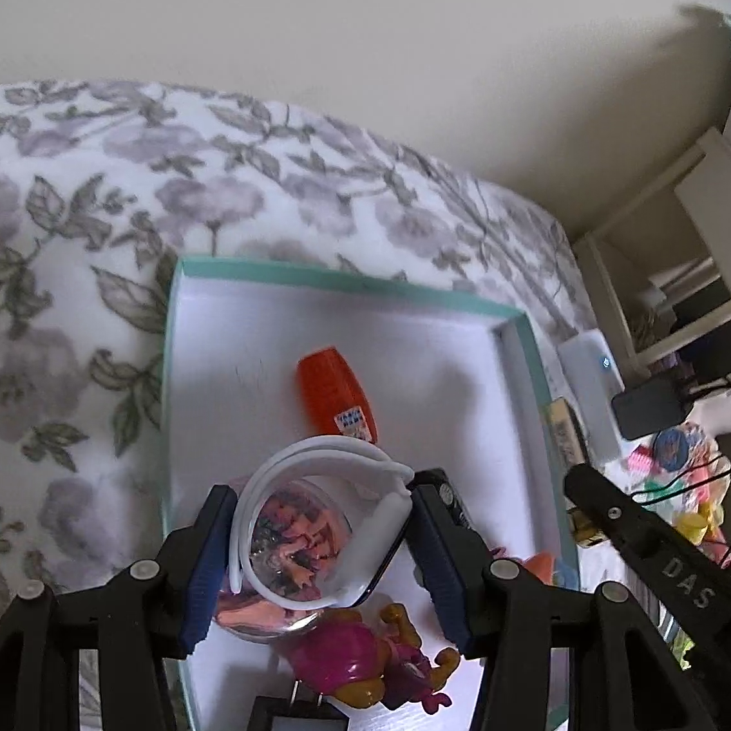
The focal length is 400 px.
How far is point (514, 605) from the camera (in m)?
0.064
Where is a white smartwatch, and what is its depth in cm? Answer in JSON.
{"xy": [377, 531], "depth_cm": 10.7}
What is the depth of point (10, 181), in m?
0.176
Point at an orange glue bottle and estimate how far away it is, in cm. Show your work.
Location: (338, 399)
Edges: (306, 414), (363, 390)
Span in the image = sqrt((363 - 306)^2 + (414 - 390)^2) = 62 px
Actual span ≈ 3.0 cm
Distance = focal length * actual span / span in the image = 400 * 3.0 / 62 = 19.4 cm
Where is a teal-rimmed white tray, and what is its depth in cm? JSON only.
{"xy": [348, 280], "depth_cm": 20.8}
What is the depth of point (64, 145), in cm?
20.1
